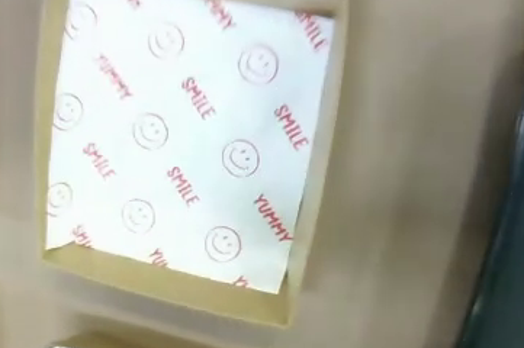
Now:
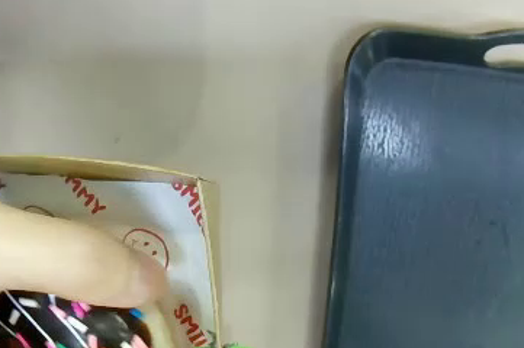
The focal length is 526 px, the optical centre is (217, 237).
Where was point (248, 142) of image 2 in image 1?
[371, 121]
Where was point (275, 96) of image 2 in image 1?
[421, 57]
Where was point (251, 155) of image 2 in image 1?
[372, 142]
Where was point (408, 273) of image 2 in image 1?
out of view
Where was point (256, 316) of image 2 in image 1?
out of view
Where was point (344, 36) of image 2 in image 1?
out of view
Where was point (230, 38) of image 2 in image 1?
out of view
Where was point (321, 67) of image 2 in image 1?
[497, 25]
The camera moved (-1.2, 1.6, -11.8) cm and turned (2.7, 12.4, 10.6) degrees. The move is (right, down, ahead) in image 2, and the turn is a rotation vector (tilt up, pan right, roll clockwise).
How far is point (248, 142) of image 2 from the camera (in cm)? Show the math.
Match in image 1: (371, 121)
Lens distortion: too large to triangulate
Estimated depth ≈ 34.1 cm
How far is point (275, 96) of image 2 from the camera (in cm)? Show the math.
Match in image 1: (421, 57)
Lens distortion: too large to triangulate
Estimated depth ≈ 32.9 cm
